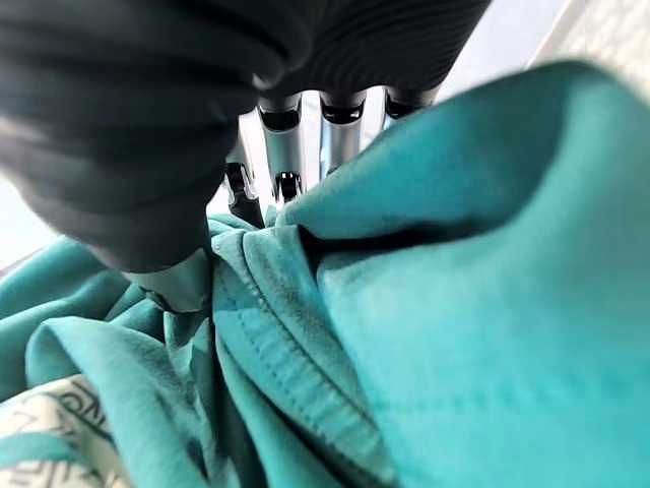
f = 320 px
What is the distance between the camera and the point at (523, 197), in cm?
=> 6.5 cm.
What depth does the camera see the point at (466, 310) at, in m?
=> 0.060 m.
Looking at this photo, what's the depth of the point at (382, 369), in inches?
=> 2.6 in.
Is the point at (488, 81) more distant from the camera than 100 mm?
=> Nope.
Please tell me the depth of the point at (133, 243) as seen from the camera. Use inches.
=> 2.6 in.
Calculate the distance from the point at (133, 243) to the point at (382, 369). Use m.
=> 0.057 m.
